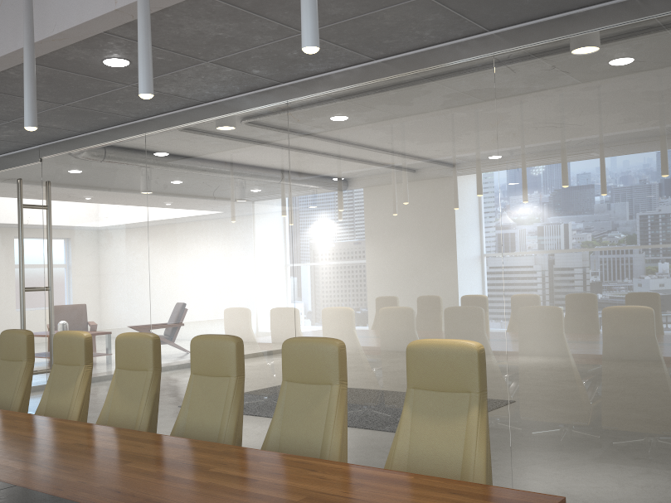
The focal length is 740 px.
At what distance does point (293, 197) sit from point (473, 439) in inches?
137

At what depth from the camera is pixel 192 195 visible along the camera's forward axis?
7386 millimetres

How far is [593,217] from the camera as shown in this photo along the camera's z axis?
499 centimetres

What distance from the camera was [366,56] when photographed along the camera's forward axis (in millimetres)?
5887

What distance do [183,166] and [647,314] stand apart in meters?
4.63

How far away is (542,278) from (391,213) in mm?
1356

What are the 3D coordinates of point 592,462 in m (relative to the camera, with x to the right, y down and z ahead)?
(1.73, 1.43, 4.98)

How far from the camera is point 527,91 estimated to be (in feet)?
17.3

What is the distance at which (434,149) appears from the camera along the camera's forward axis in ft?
18.8

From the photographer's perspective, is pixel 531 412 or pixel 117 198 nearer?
pixel 531 412

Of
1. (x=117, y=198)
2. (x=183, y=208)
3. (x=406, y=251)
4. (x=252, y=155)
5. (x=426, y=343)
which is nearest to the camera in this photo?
(x=426, y=343)

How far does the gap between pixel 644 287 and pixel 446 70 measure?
2175mm

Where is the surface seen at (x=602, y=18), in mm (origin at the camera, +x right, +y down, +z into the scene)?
(1779, -1553, 4937)

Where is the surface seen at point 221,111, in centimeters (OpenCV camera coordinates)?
(-111, -136, 710)

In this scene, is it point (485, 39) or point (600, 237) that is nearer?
point (600, 237)

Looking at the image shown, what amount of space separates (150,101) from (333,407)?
4198 millimetres

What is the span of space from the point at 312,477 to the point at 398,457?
2.54ft

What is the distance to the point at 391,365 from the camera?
19.5 feet

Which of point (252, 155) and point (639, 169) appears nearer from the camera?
point (639, 169)

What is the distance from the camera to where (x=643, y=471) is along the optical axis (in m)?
4.79

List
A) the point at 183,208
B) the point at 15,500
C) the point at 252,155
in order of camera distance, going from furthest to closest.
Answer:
the point at 183,208, the point at 252,155, the point at 15,500

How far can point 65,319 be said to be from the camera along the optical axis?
28.6 ft

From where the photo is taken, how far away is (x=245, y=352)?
6.93 meters
